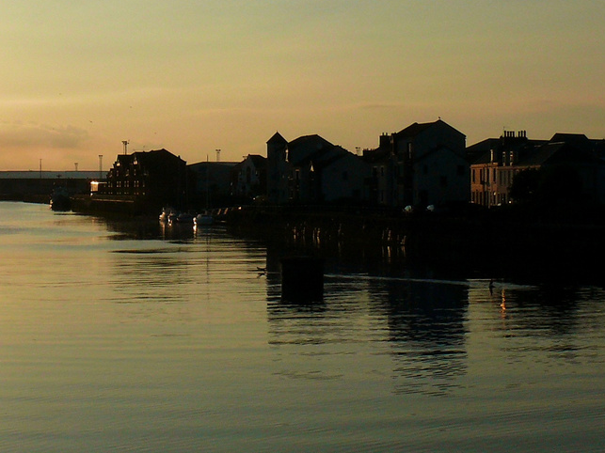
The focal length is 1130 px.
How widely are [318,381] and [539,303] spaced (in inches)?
970

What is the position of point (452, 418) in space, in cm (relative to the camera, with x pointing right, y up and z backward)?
(256, -334, -2000)

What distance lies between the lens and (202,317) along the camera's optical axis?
38.1 m

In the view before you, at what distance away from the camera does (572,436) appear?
736 inches

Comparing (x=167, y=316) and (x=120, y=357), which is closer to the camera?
(x=120, y=357)

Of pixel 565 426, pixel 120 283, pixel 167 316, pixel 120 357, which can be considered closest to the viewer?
pixel 565 426

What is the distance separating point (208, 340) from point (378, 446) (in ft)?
47.6

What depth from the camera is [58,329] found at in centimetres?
3376

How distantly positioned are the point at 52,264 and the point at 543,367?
4645cm

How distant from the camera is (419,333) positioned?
114 ft

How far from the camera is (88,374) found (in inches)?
960

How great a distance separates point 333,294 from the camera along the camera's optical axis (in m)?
49.9

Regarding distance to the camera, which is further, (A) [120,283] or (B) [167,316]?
(A) [120,283]

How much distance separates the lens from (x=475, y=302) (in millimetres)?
47220

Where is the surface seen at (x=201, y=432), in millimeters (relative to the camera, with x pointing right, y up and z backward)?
(-1615, -3311, -18013)

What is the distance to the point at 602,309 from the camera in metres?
44.5

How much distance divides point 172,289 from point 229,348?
2053 cm

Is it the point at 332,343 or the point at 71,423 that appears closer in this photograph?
the point at 71,423

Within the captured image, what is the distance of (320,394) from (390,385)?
2061mm

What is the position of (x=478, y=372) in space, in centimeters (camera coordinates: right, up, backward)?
(397, -334, -2635)

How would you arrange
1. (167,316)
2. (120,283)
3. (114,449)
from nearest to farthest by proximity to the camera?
(114,449)
(167,316)
(120,283)

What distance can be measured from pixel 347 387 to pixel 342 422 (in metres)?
4.11

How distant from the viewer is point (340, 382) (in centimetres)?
2417
